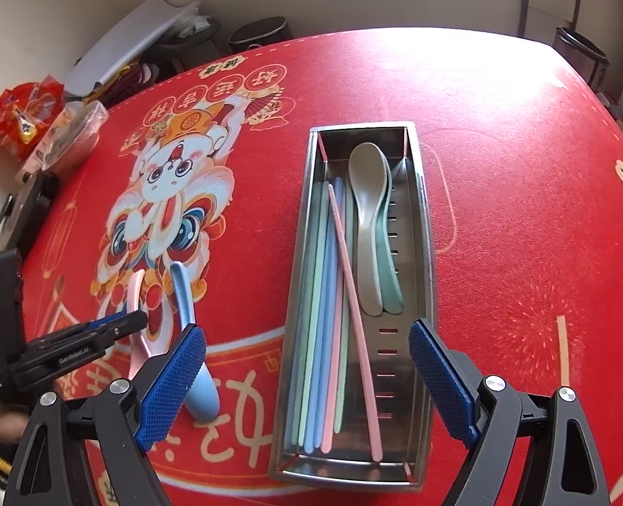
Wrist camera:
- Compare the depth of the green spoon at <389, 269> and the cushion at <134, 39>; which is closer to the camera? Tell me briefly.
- The green spoon is in front.
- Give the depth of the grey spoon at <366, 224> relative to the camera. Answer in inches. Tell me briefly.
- Close to 8.6in.
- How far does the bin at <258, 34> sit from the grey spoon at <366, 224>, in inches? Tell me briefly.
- The distance is about 39.4in.
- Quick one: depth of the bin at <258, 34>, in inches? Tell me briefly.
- Roughly 31.6in.
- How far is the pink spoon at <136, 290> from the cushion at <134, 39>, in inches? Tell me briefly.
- Just about 39.3in.
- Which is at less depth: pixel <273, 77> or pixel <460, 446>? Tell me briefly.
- Pixel <460, 446> is closest.
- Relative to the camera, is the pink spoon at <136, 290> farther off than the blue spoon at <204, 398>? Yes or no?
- Yes
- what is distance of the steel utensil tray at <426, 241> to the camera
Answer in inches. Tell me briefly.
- About 7.1in.
